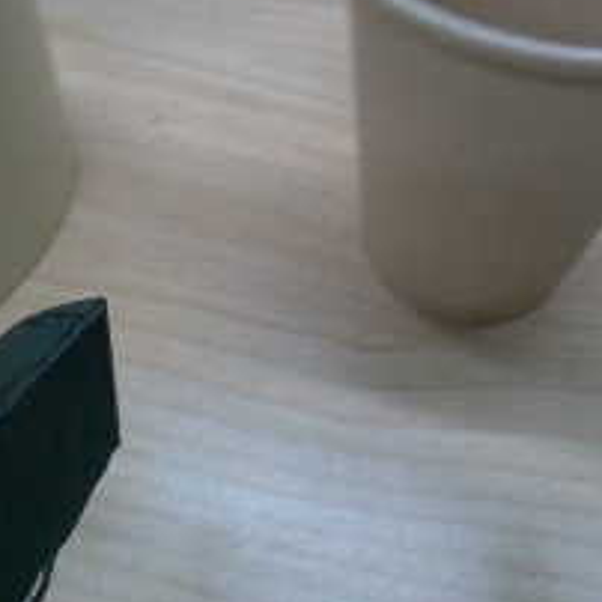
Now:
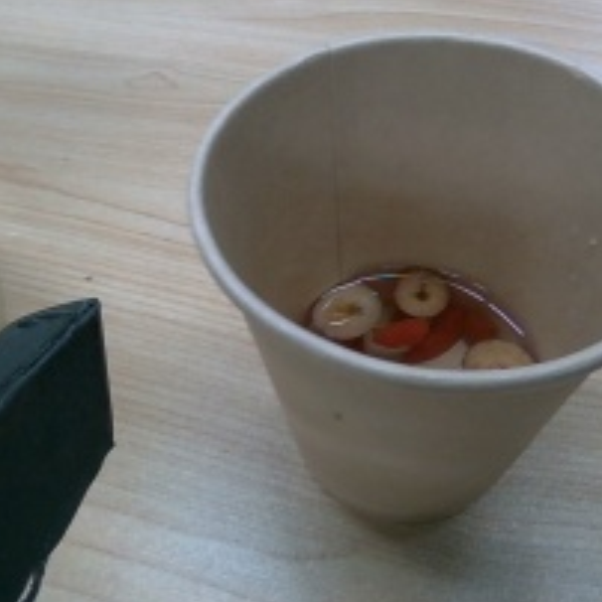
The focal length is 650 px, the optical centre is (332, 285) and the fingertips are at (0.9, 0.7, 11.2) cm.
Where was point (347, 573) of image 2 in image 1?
[415, 362]
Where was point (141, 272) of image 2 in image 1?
[207, 116]
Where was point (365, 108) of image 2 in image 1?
out of view
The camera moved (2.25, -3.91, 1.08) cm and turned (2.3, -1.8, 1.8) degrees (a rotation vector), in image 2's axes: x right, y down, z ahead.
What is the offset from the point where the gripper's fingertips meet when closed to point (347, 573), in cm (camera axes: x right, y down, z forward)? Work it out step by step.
In image 1: (415, 362)
Lens distortion: small
With the camera's turn undone = (415, 362) rotated by (-2.3, 1.8, -1.8) degrees = (439, 386)
Parallax in y = 386 - 573 = -187 px
Pixels from centre = 386 - 285 = 101 px
Depth = (focal length · move down - pixels from centre · move ahead) / parallax = (650 · (-3.91) - 101 · 1.08) / (-187) = (-2541.5 - 109.08) / (-187) = -2650.58 / (-187) = 14.2 cm
Right of the camera = (x - centre x) · depth / focal length = (347 - 332) · 14.2 / 650 = 0.3 cm
Down from the camera = (y - centre y) · depth / focal length = (573 - 285) · 14.2 / 650 = 6.3 cm
Offset = (right, down, depth) - fingertips = (0.3, 6.3, 14.2) - (0.9, 0.7, 11.2) = (-0.6, 5.6, 3.0) cm
Would the fingertips close on that exact spot? no
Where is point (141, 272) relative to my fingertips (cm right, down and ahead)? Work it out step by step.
In image 1: (207, 116)
Lens distortion: small
With the camera's turn undone = (207, 116) rotated by (-2.3, 1.8, -1.8) degrees = (224, 148)
Parallax in y = 148 - 272 = -124 px
Pixels from centre = 148 - 285 = -137 px
Depth = (focal length · move down - pixels from centre · move ahead) / parallax = (650 · (-3.91) - (-137) · 1.08) / (-124) = (-2541.5 - (-147.96)) / (-124) = -2393.54 / (-124) = 19.3 cm
Right of the camera = (x - centre x) · depth / focal length = (141 - 332) · 19.3 / 650 = -5.7 cm
Down from the camera = (y - centre y) · depth / focal length = (272 - 285) · 19.3 / 650 = -0.4 cm
Offset = (right, down, depth) - fingertips = (-5.7, -0.4, 19.3) - (0.9, 0.7, 11.2) = (-6.6, -1.1, 8.1) cm
Would the fingertips close on that exact spot? no
